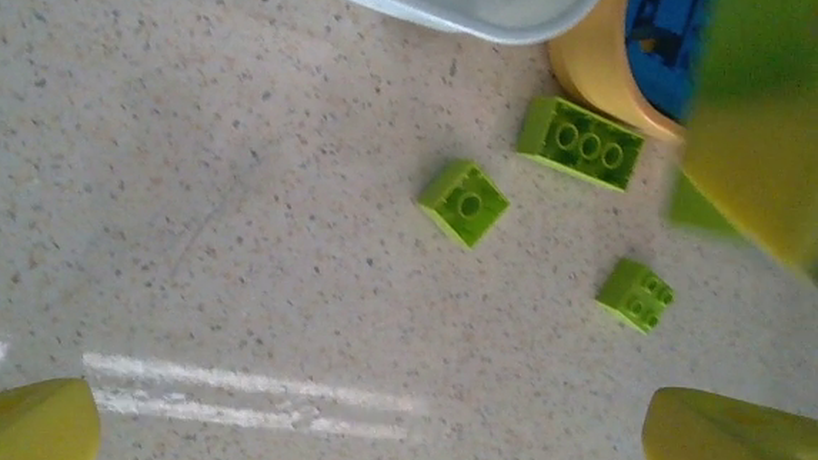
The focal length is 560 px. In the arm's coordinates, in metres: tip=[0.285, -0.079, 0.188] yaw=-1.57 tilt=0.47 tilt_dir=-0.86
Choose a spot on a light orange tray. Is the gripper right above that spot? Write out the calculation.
Light orange tray: at (590, 82)
Spot straight below the gripper: (232, 223)
Gap right in the picture ≈ 0.164 m
Gap up in the picture ≈ 0.064 m
Picture right, in the arm's axes = (cos(yaw), sin(yaw)) = (cos(-1.57), sin(-1.57)) = (0.001, -1.000)
Picture up, in the arm's axes = (-sin(yaw), cos(yaw)) = (1.000, 0.001)
Move = gap right * picture right + gap up * picture up = 0.164 * (0.001, -1.000) + 0.064 * (1.000, 0.001) = (0.064, -0.164) m
Target = tip + move = (0.285, -0.079) + (0.064, -0.164) = (0.349, -0.243) m
Length of the move = sqrt(0.064^2 + (-0.164)^2) = 0.176 m
Lined up (within 0.02 m)? 0.176 >= 0.02, so no
